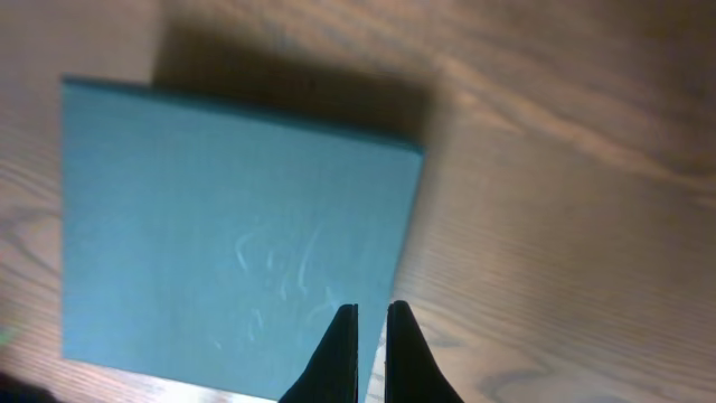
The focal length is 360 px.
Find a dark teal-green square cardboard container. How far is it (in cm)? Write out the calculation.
Position in the image: (237, 206)
Opposite edges: (64, 214), (393, 280)
Size in pixels = √((393 − 64)² + (280 − 214)²) = 336 px
True size ≈ 19.7 cm
Distance = focal length × true size / size in pixels = 360 × 19.7 / 336 = 21.1 cm
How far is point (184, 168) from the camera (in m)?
0.201
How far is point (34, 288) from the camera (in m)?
0.318
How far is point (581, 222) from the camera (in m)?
0.284
